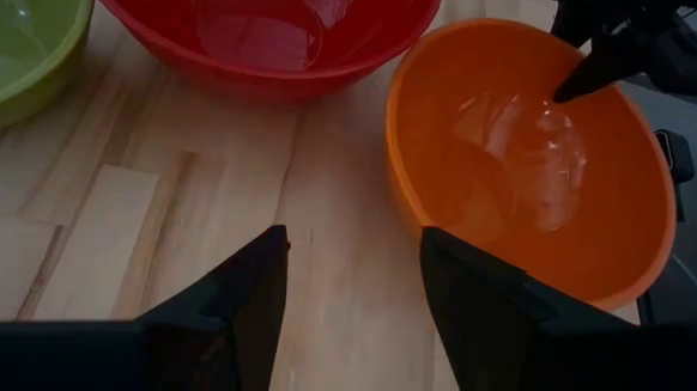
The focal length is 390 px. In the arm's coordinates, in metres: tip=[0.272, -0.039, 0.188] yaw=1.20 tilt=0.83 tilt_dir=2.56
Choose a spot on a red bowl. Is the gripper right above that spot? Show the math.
Red bowl: at (274, 30)
Going straight down, the gripper lands at: (284, 320)
Gap right in the image ≈ -0.025 m
Gap up in the image ≈ 0.246 m
Image right, in the arm's axes = (cos(yaw), sin(yaw)) = (cos(1.20), sin(1.20)) = (0.362, 0.932)
Image up, in the arm's axes = (-sin(yaw), cos(yaw)) = (-0.932, 0.362)
Move = gap right * image right + gap up * image up = -0.025 * (0.362, 0.932) + 0.246 * (-0.932, 0.362) = (-0.238, 0.066) m
Goal = tip + move = (0.272, -0.039) + (-0.238, 0.066) = (0.034, 0.027) m
Distance to move = sqrt((-0.238)^2 + 0.066^2) = 0.247 m
Lined up (within 0.02 m)? 0.247 >= 0.02, so no
